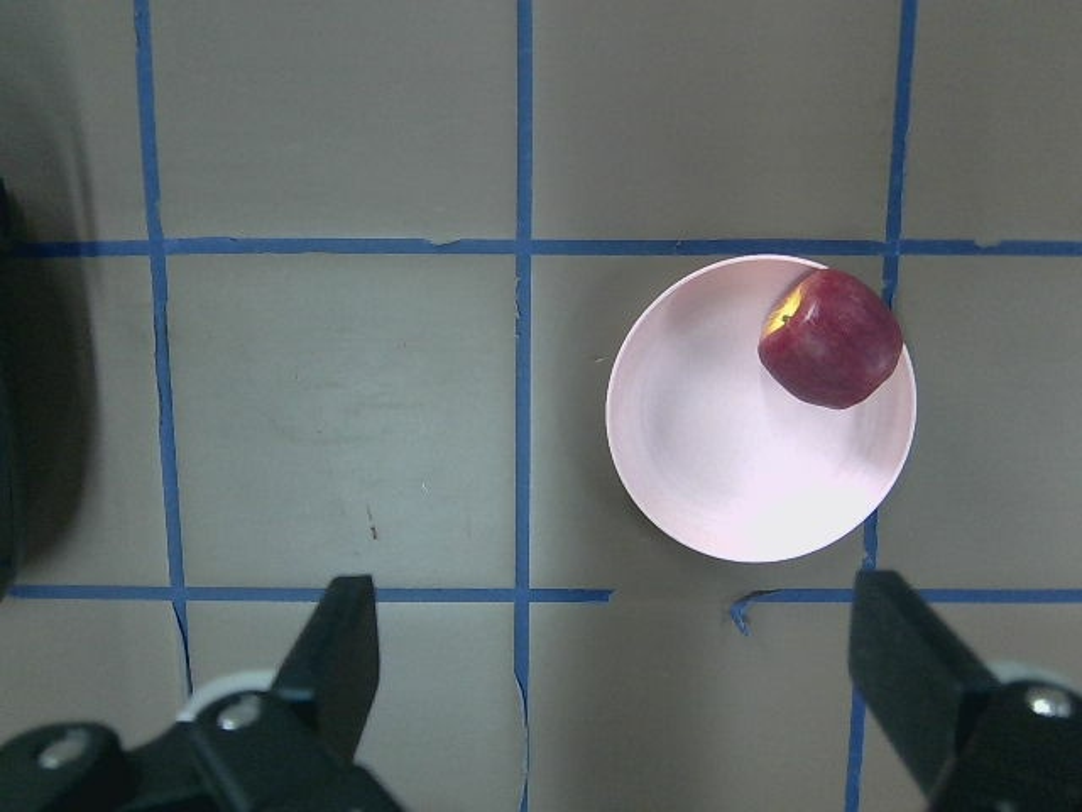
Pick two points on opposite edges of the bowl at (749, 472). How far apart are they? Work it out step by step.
Actual size: about 19.6 cm
Edges: (650, 305), (862, 518)
Size in the image = sqrt((862 - 650)^2 + (518 - 305)^2) = 301 px
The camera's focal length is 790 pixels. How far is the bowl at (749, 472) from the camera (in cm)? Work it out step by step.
Distance from the camera = focal length * actual size / size in the image = 790 * 19.6 / 301 = 51.4 cm
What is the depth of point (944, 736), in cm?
11.0
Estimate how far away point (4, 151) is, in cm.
50.1
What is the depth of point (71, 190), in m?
0.51
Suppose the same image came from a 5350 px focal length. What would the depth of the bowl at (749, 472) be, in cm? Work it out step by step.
Distance from the camera = focal length * actual size / size in the image = 5350 * 19.6 / 301 = 348.4 cm
